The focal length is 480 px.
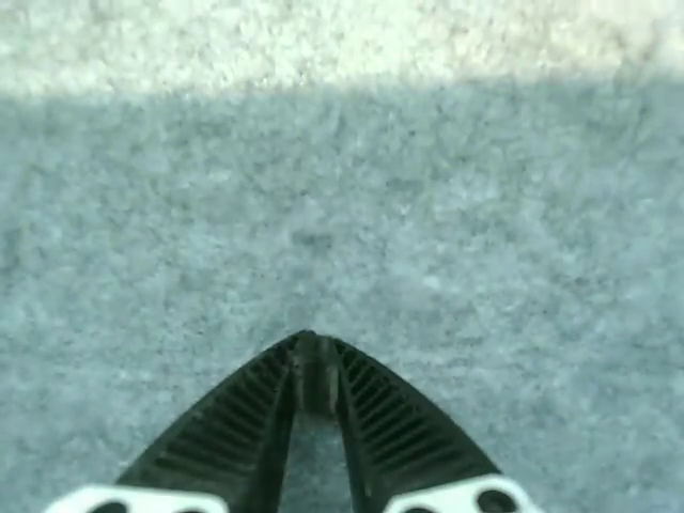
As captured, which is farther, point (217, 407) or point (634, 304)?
point (634, 304)

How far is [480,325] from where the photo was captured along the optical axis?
116 mm

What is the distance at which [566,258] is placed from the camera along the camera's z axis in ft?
0.373

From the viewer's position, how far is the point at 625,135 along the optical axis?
11.1cm

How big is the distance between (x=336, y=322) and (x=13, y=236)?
0.083 metres

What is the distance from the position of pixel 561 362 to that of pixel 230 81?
0.103m

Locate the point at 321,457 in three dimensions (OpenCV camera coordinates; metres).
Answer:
(-0.008, 0.050, 0.120)

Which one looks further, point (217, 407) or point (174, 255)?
point (174, 255)

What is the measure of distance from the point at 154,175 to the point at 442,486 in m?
0.093

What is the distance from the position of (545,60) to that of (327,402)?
9.3cm

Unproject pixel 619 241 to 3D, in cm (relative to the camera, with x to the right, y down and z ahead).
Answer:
(6.2, -0.4, 11.3)

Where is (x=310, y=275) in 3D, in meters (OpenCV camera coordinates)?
(-0.010, 0.004, 0.117)

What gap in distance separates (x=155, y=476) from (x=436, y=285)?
0.070 metres

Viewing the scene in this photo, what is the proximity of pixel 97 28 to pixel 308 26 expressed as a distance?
0.051m

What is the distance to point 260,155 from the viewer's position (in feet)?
0.378

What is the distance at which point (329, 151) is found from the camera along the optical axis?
0.375ft

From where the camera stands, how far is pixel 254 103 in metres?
0.115

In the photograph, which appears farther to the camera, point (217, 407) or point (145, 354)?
point (145, 354)

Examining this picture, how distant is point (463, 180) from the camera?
4.46 inches

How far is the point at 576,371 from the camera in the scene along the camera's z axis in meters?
0.116

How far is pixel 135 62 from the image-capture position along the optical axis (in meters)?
0.115
